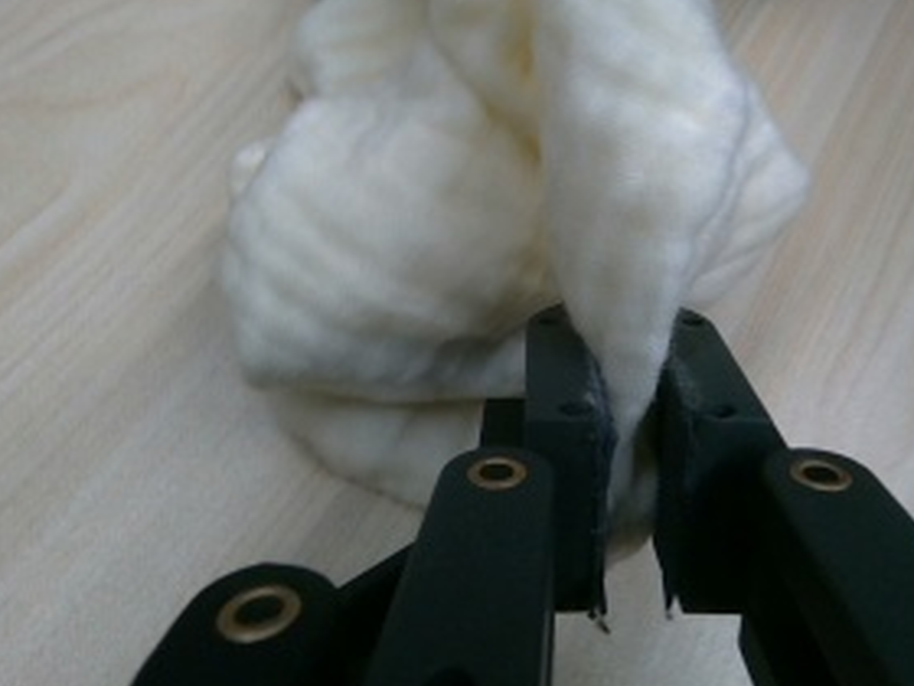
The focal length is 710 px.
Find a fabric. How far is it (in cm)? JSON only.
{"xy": [530, 158], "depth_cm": 10.0}
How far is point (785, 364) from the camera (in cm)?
14.2
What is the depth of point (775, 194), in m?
0.102
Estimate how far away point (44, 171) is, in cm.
13.5
